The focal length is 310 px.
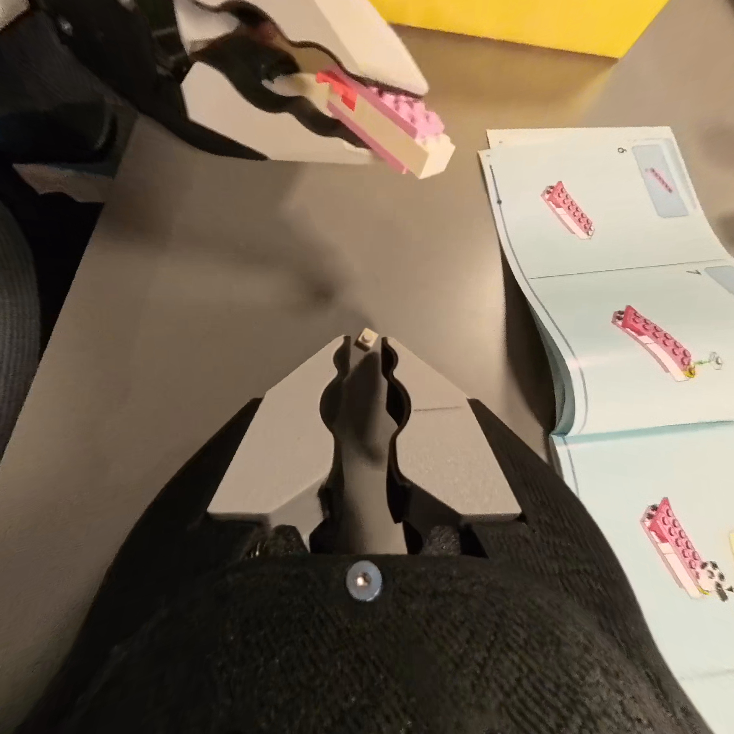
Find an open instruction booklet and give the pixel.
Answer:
(619, 317)

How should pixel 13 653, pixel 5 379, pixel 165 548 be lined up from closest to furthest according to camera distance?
pixel 165 548, pixel 13 653, pixel 5 379

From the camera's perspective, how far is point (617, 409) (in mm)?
136

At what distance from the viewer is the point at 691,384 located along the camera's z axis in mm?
136

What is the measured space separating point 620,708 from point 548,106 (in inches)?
11.25

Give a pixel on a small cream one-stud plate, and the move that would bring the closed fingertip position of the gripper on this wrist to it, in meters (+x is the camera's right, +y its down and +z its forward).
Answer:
(366,340), offset (0.000, 0.000, 0.004)

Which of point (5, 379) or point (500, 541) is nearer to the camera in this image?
point (500, 541)

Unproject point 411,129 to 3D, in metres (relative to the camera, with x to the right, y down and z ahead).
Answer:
(0.016, -0.085, 0.110)

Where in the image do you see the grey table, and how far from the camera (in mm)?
(222, 246), 171 mm

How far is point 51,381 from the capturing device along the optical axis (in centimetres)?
14.9

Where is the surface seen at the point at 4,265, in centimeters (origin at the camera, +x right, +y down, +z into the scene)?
(-23.4, -6.5, 19.8)

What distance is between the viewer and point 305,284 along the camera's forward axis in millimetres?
168

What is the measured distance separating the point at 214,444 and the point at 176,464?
0.276 ft

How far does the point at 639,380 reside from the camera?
5.32 inches

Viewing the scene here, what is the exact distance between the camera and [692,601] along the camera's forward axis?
13.6cm

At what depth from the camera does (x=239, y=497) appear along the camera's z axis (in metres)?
0.07

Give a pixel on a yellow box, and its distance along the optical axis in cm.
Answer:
(516, 20), 20.2 cm

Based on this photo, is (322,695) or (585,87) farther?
(585,87)

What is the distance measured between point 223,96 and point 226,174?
2.15 inches

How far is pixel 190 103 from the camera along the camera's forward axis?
13.9 centimetres

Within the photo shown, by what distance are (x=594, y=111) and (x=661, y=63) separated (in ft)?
0.24
